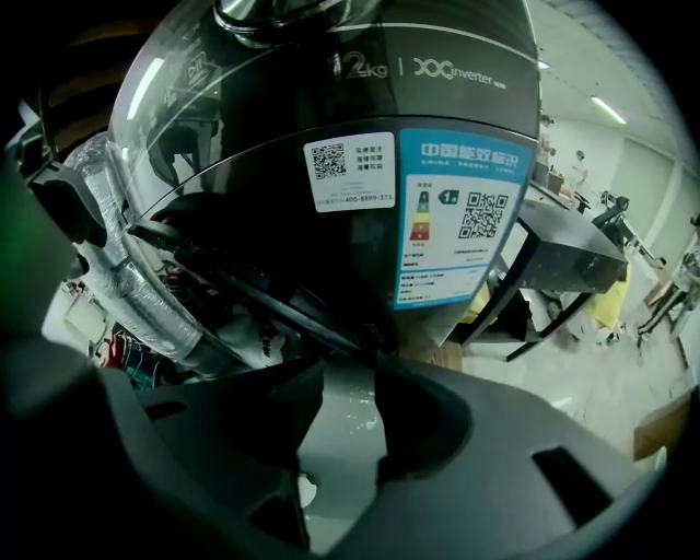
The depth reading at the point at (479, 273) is 3.7 in.
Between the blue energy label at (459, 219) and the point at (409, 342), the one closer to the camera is the blue energy label at (459, 219).
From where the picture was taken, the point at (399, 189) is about 2.6 in away.
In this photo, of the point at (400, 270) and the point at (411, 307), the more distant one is the point at (411, 307).
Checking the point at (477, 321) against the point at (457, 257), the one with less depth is the point at (457, 257).
